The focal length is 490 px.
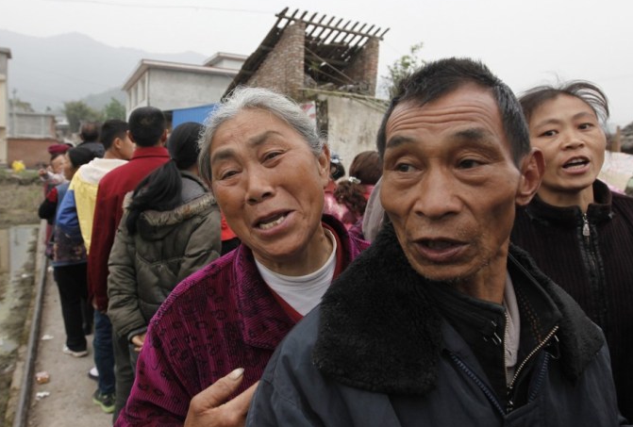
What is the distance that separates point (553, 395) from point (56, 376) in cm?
541

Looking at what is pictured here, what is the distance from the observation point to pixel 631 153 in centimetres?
990

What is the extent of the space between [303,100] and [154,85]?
2076 centimetres

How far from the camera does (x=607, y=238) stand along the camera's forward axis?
2.08 m

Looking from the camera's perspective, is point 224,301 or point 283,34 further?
point 283,34

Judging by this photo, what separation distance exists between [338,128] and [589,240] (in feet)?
32.8

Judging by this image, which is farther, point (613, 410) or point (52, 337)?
point (52, 337)

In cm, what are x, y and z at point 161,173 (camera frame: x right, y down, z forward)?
(-91, -23, 290)

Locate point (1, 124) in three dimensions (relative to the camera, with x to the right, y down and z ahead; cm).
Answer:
(-2289, -642, 3589)

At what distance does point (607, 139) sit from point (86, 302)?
554cm

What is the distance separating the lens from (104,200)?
3362mm

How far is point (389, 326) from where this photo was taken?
3.34ft

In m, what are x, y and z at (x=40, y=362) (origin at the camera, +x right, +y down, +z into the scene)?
(-3.15, 1.70, 5.54)

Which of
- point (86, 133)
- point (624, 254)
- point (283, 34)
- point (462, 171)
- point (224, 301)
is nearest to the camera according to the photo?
point (462, 171)

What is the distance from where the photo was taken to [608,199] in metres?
2.17

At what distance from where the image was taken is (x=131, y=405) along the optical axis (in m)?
1.46

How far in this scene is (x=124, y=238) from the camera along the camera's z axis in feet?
9.77

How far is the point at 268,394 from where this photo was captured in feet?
3.30

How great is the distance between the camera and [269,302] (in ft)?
5.10

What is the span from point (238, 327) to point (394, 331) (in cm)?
67

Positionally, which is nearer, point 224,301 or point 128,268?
point 224,301

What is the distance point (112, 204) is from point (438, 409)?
2902 mm

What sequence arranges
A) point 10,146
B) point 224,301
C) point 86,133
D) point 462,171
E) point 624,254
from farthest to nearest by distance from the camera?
point 10,146, point 86,133, point 624,254, point 224,301, point 462,171
